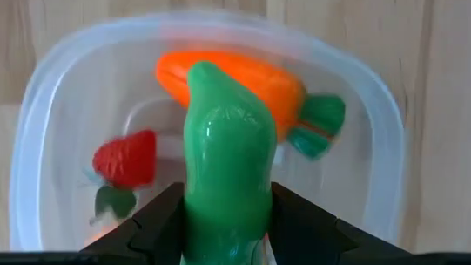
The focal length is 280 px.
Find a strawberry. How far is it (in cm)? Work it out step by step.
Location: (124, 162)
Opposite edges: (97, 172), (155, 154)
Span in the image = √((155 - 97)² + (172 - 154)²) = 61 px
True span ≈ 2.9 cm
Distance = focal length × true span / span in the image = 280 × 2.9 / 61 = 13.3 cm
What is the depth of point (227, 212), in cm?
8.2
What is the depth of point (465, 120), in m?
0.171
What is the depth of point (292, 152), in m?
0.167
